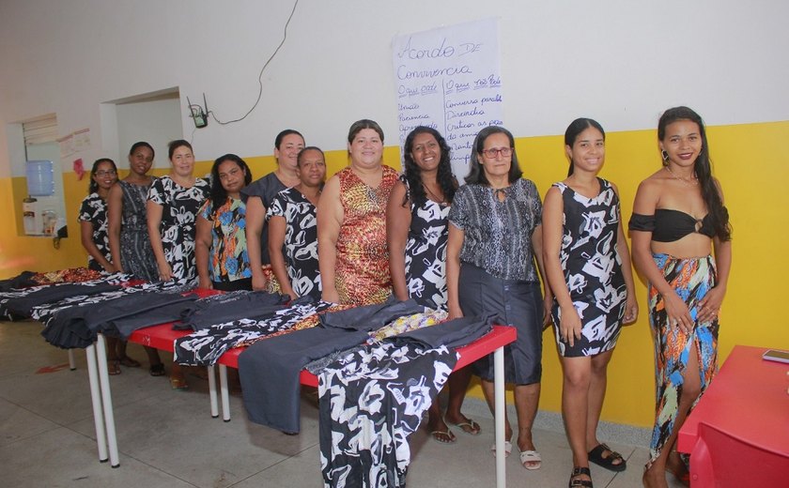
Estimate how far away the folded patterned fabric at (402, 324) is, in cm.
240.4
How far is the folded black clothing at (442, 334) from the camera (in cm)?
218.6
